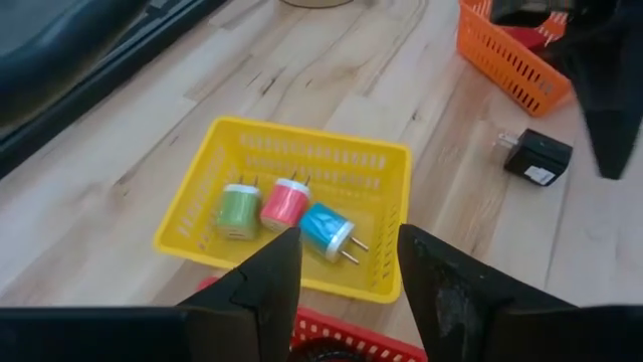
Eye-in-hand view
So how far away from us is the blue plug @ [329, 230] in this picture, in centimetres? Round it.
23 centimetres
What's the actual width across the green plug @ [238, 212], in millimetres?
29 millimetres
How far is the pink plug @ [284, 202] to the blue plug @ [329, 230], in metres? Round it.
0.04 metres
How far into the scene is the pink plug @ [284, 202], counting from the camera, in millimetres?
243 millimetres
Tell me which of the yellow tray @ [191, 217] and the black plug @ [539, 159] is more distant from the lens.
the black plug
